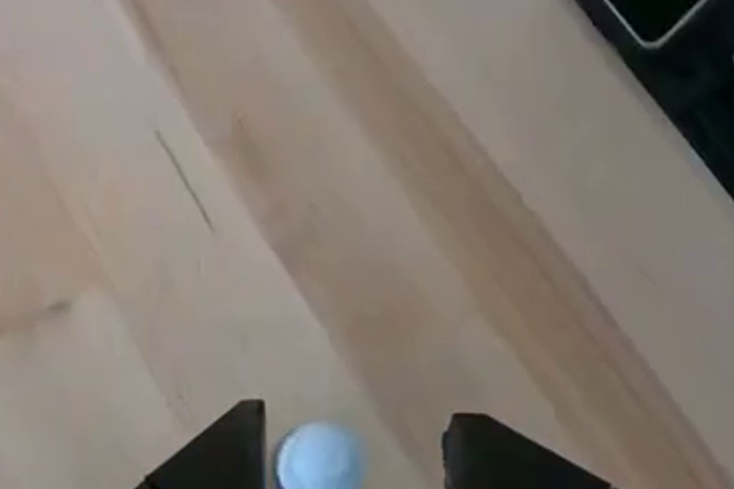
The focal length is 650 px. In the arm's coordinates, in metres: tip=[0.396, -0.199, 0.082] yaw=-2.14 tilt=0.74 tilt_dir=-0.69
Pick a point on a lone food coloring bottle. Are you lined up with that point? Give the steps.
Lone food coloring bottle: at (316, 466)
Going straight down, the gripper lands at: (343, 454)
Offset right in the image ≈ -0.006 m
Offset up in the image ≈ -0.002 m
Image right, in the arm's axes = (cos(yaw), sin(yaw)) = (cos(-2.14), sin(-2.14)) = (-0.539, -0.842)
Image up, in the arm's axes = (-sin(yaw), cos(yaw)) = (0.842, -0.539)
Move = offset right × image right + offset up × image up = -0.006 × (-0.539, -0.842) + (-0.002) × (0.842, -0.539) = (0.002, 0.006) m
New position = tip + move = (0.396, -0.199) + (0.002, 0.006) = (0.398, -0.193) m
Length of the move = √(0.002² + 0.006²) = 0.006 m
Lined up (within 0.02 m)? 0.006 < 0.02, so yes
